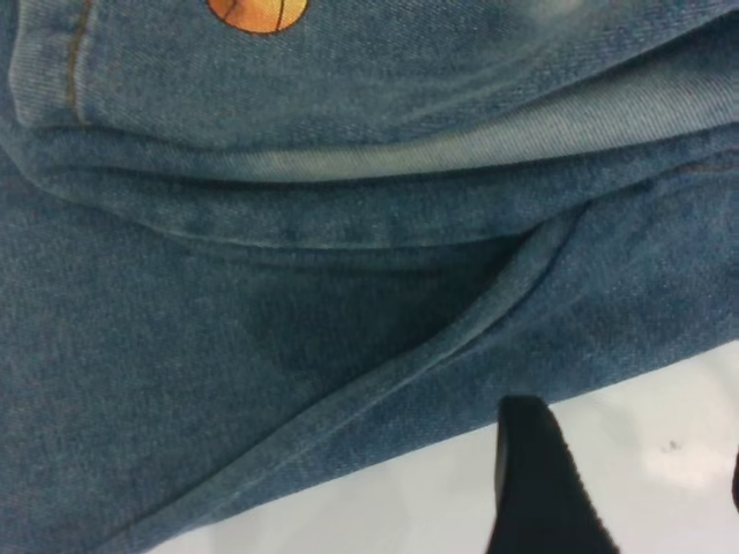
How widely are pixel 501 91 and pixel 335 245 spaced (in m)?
0.049

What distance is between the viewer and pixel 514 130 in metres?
0.145

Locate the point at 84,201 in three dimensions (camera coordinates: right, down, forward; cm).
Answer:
(-6.7, -1.9, 16.5)

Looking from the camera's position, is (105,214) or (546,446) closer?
(546,446)

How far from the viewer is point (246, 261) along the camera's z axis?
0.554 feet

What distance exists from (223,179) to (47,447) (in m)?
0.074

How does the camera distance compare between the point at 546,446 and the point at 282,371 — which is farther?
the point at 282,371

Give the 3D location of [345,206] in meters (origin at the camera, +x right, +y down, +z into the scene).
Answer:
(-0.007, -0.018, 0.159)

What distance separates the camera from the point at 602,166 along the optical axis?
157mm

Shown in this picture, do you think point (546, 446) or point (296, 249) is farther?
point (296, 249)

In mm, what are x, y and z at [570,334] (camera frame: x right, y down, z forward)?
(45, 12, 164)

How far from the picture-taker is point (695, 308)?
165 millimetres

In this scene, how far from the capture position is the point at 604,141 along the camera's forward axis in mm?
146

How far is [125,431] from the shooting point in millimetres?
164

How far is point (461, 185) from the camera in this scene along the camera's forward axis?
0.522 ft

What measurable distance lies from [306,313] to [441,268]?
0.034 m

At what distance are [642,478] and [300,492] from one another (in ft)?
0.255

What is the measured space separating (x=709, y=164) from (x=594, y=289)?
1.57 inches

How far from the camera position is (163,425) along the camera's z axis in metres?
0.164

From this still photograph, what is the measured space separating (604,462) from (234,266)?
0.097 meters

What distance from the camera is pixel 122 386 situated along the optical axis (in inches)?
6.54
